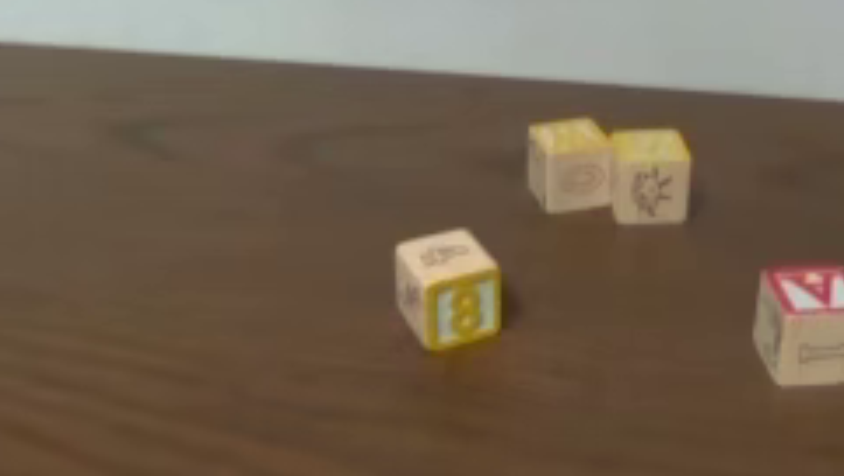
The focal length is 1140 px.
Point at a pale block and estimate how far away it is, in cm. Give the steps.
Position in the image: (572, 159)
Edges: (569, 120), (569, 211)
Span in the image = 211 - 120 = 91 px
True span ≈ 3.9 cm
Depth = focal length · true span / span in the image = 1140 · 3.9 / 91 = 48.9 cm
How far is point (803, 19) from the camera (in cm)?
56.7
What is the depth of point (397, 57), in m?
0.638
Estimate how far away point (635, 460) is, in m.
0.358
